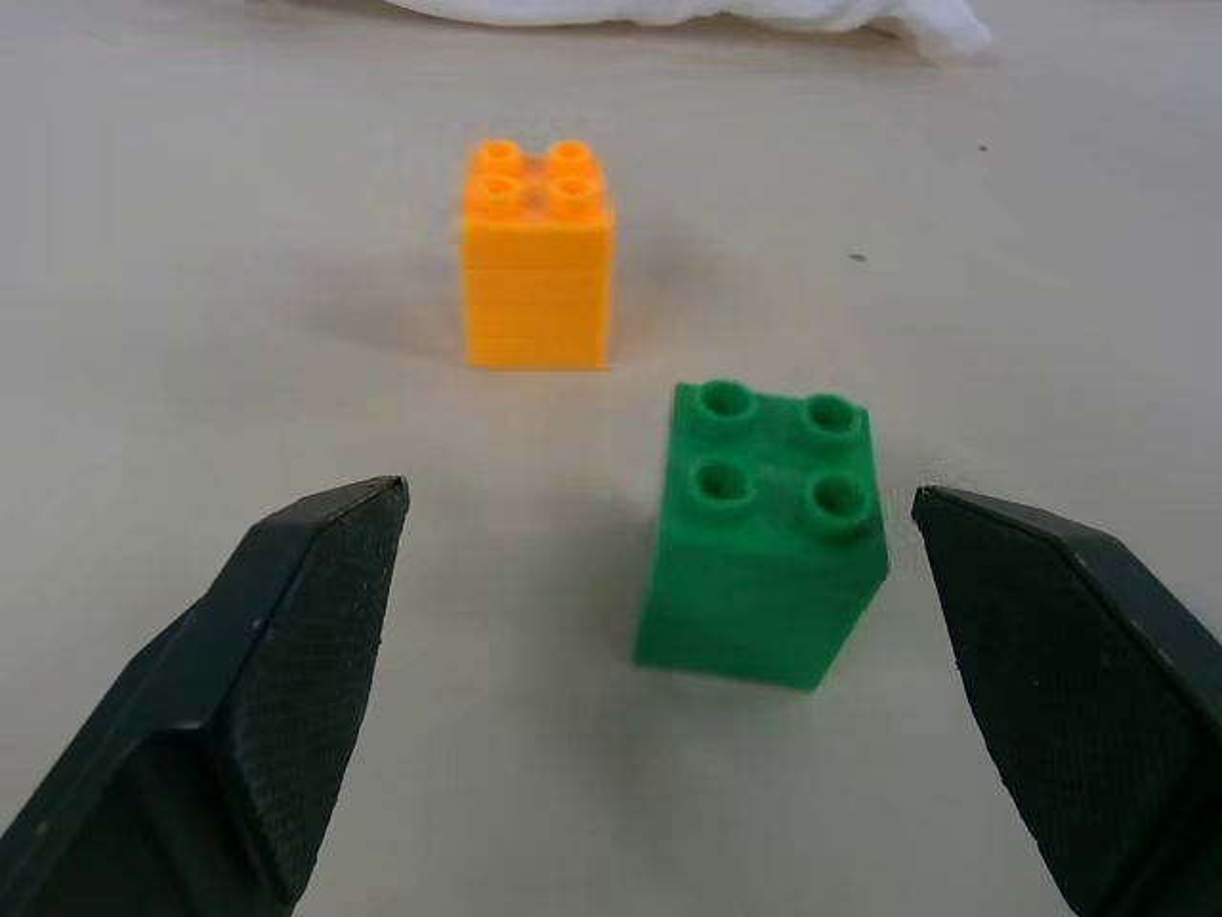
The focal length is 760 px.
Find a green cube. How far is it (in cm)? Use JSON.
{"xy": [764, 533], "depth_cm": 10.4}
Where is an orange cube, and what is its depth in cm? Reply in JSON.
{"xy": [539, 249], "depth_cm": 15.9}
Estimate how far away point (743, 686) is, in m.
0.12
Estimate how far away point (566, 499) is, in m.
0.14
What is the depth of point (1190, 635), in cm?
6.3
